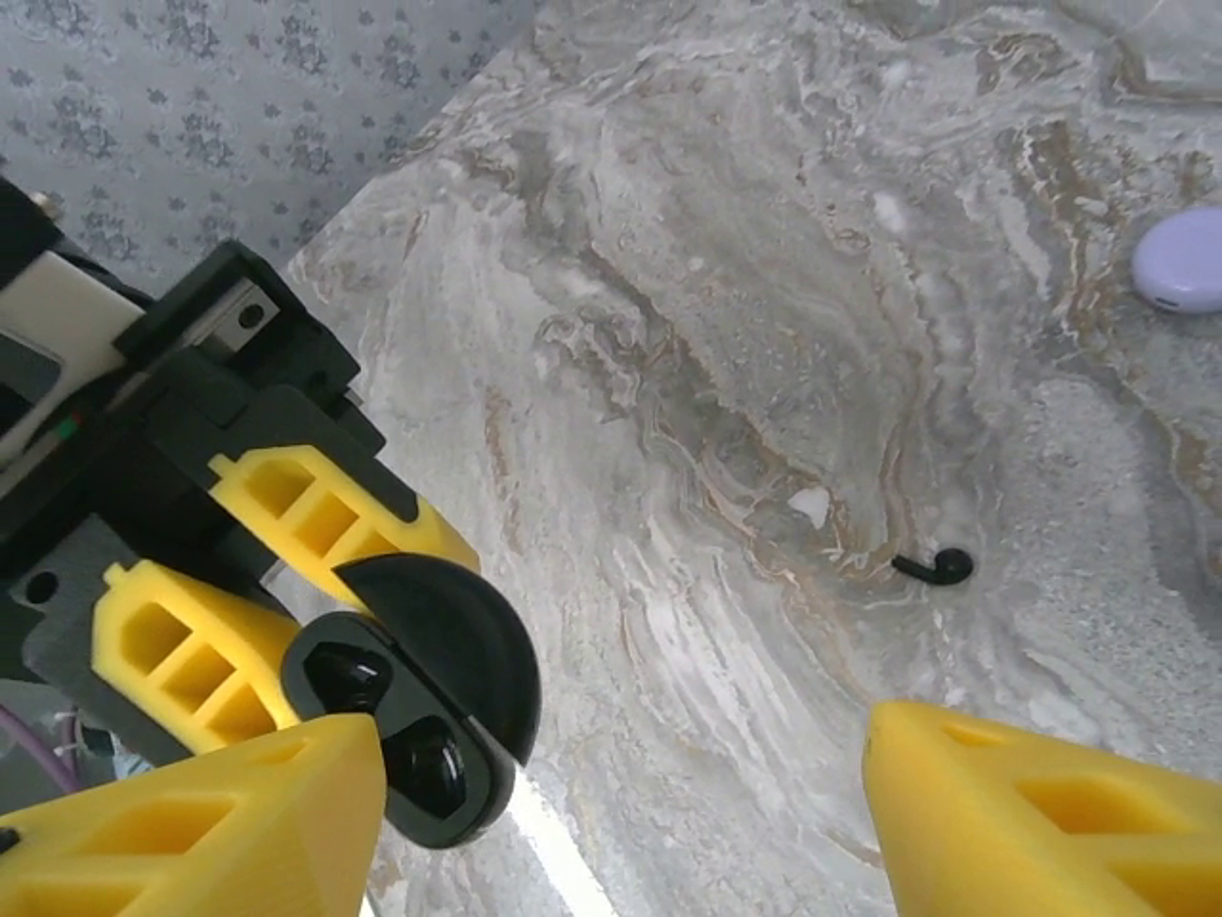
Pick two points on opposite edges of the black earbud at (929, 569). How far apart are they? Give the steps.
True size ~ 2.8 cm
Opposite edges: (903, 573), (973, 563)
Apparent size = sqrt((973 - 903)**2 + (573 - 563)**2) = 71 px
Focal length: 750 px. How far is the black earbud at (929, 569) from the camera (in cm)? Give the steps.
Depth = focal length * true size / apparent size = 750 * 2.8 / 71 = 29.6 cm
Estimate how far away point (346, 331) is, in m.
0.586
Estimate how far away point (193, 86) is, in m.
0.603
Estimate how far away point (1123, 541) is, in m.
0.298
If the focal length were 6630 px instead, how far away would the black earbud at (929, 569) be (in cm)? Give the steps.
Depth = focal length * true size / apparent size = 6630 * 2.8 / 71 = 261.5 cm
